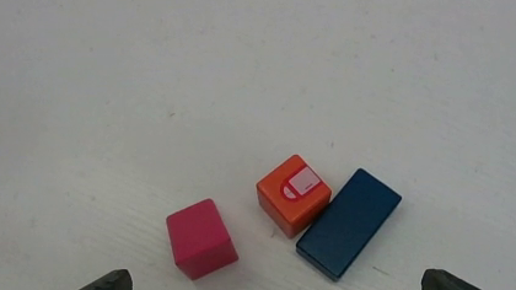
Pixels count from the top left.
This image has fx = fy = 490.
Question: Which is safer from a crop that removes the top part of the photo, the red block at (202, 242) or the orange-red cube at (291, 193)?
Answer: the red block

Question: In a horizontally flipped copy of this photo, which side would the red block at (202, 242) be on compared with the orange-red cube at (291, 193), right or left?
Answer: right

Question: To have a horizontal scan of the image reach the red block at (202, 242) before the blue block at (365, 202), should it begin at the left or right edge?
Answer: left

